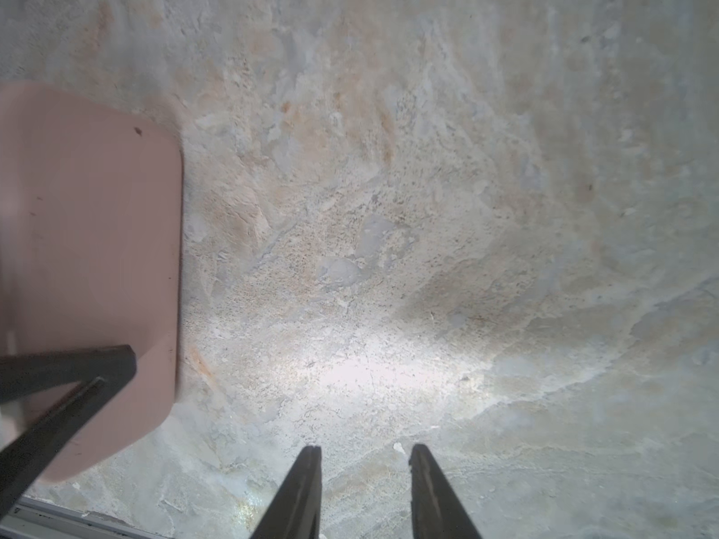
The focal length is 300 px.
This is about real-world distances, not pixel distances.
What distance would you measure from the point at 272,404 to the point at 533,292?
0.152 m

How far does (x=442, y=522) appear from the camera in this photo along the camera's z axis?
0.202 feet

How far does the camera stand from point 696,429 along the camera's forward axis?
120 mm

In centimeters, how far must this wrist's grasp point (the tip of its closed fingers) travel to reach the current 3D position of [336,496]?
11.2

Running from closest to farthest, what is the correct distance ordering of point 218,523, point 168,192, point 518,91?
point 518,91
point 168,192
point 218,523

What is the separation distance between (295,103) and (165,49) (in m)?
0.081

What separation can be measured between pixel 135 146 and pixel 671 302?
0.243m

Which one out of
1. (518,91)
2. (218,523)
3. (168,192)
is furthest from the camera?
(218,523)

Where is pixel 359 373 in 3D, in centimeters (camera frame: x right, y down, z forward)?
(0.0, 5.2, 16.0)

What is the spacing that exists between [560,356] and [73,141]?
8.72 inches

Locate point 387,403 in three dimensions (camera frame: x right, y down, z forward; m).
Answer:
(0.015, 0.066, 0.158)

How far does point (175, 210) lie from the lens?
0.569ft

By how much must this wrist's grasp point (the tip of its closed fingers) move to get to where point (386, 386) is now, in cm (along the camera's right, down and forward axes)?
(1.2, 0.4, 6.4)

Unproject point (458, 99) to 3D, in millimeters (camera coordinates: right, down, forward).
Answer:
(41, -66, 128)

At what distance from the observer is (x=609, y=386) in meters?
0.127

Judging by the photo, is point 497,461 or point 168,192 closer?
point 497,461

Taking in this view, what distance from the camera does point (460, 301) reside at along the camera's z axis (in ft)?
0.459

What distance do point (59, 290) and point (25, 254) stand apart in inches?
0.75

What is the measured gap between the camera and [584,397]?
13.0 cm

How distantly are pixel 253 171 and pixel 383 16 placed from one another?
8.9 cm

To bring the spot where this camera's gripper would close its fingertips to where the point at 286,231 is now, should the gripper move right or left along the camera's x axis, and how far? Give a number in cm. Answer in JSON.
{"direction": "left", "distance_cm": 4.1}

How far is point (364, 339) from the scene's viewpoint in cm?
15.7

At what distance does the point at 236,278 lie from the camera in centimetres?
17.4

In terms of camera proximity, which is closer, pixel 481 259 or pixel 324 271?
pixel 481 259

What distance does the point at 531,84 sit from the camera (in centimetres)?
12.0

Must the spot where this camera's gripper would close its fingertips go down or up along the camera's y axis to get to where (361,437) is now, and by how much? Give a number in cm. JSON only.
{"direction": "down", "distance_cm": 3.4}

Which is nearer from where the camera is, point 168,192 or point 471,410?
point 471,410
